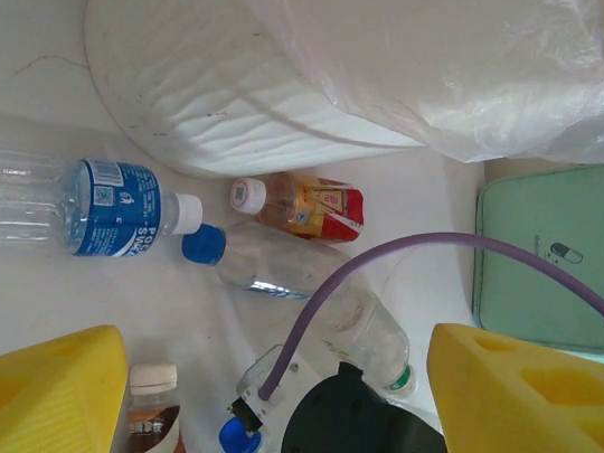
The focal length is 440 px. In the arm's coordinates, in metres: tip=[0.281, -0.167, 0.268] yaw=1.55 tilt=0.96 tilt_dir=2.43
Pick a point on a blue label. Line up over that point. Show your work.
Blue label: pixel (125, 196)
Spot straight below the gripper: (11, 309)
Gap right in the image ≈ 0.044 m
Gap up in the image ≈ 0.068 m
Image right, in the arm's axes = (cos(yaw), sin(yaw)) = (cos(1.55), sin(1.55)) = (0.021, 1.000)
Image up, in the arm's axes = (-sin(yaw), cos(yaw)) = (-1.000, 0.021)
Move = gap right * image right + gap up * image up = 0.044 * (0.021, 1.000) + 0.068 * (-1.000, 0.021) = (-0.067, 0.045) m
New position = tip + move = (0.281, -0.167) + (-0.067, 0.045) = (0.214, -0.122) m
Length of the move = sqrt((-0.067)^2 + 0.045^2) = 0.081 m
Lined up before moving (within 0.02 m)? 0.081 >= 0.02, so no
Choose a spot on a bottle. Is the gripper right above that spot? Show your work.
Bottle: pixel (307, 206)
Spot straight below the gripper: (11, 309)
Gap right in the image ≈ 0.208 m
Gap up in the image ≈ 0.080 m
Image right, in the arm's axes = (cos(yaw), sin(yaw)) = (cos(1.55), sin(1.55)) = (0.021, 1.000)
Image up, in the arm's axes = (-sin(yaw), cos(yaw)) = (-1.000, 0.021)
Move = gap right * image right + gap up * image up = 0.208 * (0.021, 1.000) + 0.080 * (-1.000, 0.021) = (-0.076, 0.210) m
New position = tip + move = (0.281, -0.167) + (-0.076, 0.210) = (0.205, 0.043) m
Length of the move = sqrt((-0.076)^2 + 0.210^2) = 0.223 m
Lined up (within 0.02 m)? 0.223 >= 0.02, so no
